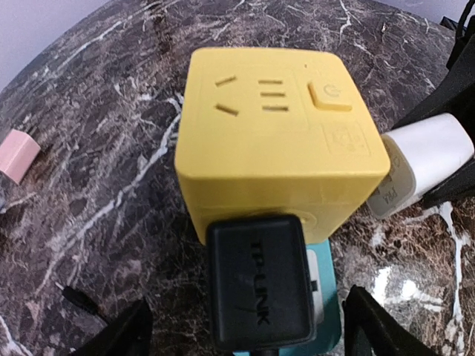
Would moving the gripper leftward in the image take it from the white plug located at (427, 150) toward the yellow cube located at (279, 136)? Yes.
Would a person facing the camera see the white plug to the right of the yellow cube located at (279, 136)? No.
